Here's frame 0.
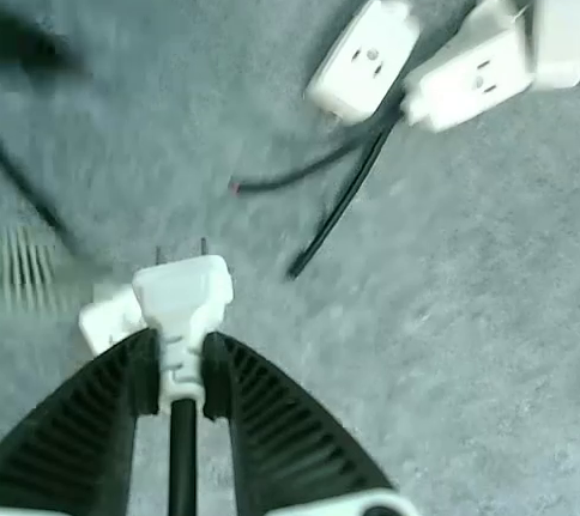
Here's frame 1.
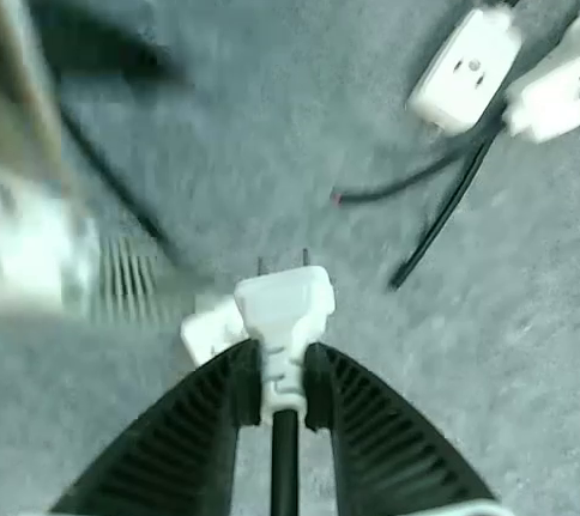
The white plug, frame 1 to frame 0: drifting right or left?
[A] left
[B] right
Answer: [A]
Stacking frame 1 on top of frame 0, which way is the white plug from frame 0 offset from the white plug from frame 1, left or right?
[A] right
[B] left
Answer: [B]
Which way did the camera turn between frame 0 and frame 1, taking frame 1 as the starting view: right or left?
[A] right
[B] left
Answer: [A]
